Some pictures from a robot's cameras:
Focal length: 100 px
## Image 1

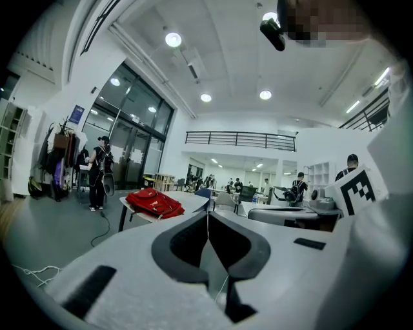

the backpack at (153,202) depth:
0.77 m
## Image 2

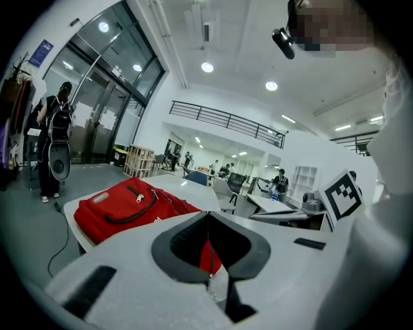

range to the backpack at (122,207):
0.21 m
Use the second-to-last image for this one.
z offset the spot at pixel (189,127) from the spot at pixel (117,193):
3.20 m
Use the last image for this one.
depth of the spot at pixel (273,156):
4.08 m
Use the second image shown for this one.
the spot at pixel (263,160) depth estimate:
4.07 m
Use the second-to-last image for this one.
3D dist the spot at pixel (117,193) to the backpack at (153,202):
2.88 m
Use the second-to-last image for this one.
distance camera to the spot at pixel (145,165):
3.65 m
